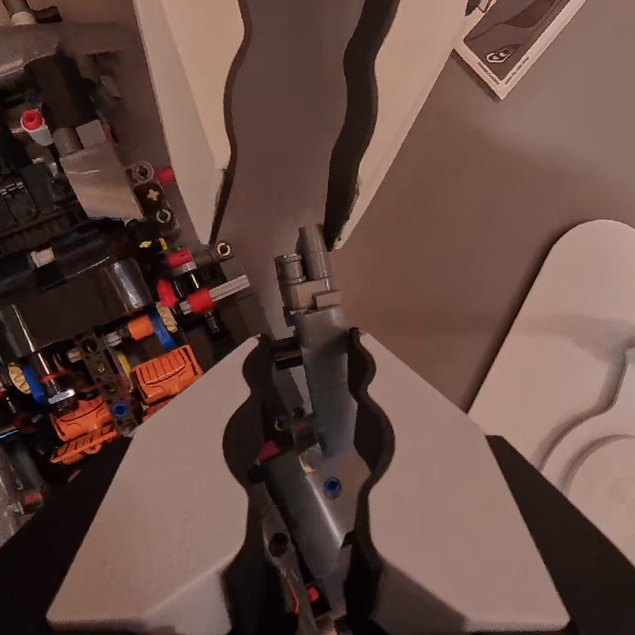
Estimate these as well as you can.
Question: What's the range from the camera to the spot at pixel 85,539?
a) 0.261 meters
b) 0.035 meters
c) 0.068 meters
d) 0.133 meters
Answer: c) 0.068 meters

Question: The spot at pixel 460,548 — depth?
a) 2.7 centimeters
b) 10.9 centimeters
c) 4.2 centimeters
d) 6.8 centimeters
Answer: d) 6.8 centimeters

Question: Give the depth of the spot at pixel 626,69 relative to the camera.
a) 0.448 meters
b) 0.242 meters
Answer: b) 0.242 meters

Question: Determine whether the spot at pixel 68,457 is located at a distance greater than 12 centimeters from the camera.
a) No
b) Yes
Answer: b) Yes

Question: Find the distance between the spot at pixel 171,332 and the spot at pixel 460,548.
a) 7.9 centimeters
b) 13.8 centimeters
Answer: b) 13.8 centimeters

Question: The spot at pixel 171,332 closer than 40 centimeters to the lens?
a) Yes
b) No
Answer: a) Yes

